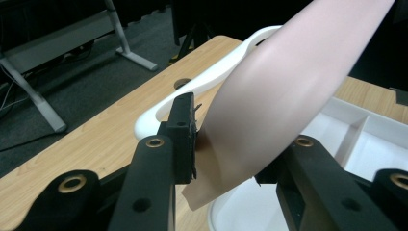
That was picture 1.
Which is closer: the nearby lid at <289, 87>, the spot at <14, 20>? nearby lid at <289, 87>
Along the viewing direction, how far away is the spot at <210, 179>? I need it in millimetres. 92
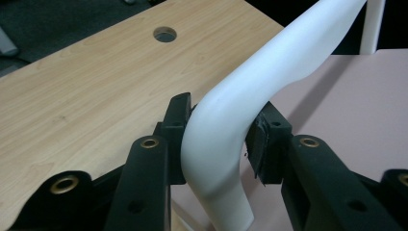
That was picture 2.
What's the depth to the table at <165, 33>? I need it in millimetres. 451
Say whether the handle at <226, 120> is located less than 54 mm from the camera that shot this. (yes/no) No
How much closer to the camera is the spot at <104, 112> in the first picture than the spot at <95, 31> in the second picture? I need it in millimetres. 857
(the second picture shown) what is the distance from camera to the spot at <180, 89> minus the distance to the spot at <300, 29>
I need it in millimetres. 286
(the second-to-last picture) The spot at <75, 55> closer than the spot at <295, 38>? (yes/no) No
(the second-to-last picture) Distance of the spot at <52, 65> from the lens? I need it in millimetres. 1789
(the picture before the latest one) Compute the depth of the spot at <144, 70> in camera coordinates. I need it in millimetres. 1714
